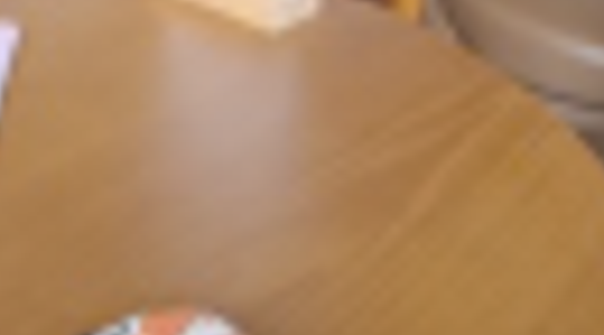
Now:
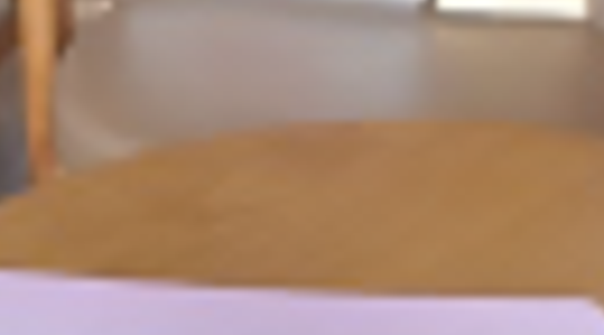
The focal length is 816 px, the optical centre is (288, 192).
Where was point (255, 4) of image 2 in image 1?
out of view
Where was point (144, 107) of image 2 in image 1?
out of view
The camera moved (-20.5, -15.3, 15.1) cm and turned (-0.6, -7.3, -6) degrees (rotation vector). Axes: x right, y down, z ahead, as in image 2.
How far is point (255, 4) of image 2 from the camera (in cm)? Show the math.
In image 1: out of view, so can't triangulate
Depth by eye ≈ 71.5 cm
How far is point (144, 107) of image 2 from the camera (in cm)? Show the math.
In image 1: out of view, so can't triangulate
Depth by eye ≈ 56.2 cm
